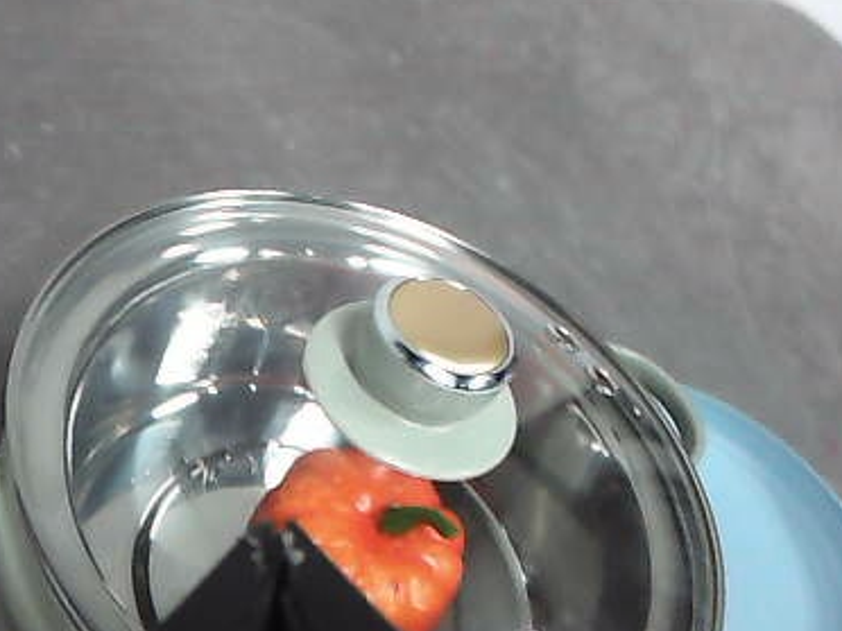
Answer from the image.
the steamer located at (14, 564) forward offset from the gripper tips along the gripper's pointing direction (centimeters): 14
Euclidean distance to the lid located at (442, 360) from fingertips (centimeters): 16
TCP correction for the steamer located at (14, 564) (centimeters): left 7, down 9
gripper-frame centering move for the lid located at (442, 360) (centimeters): right 5, down 3
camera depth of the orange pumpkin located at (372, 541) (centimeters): 35
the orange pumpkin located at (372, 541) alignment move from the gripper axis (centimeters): right 3, down 11
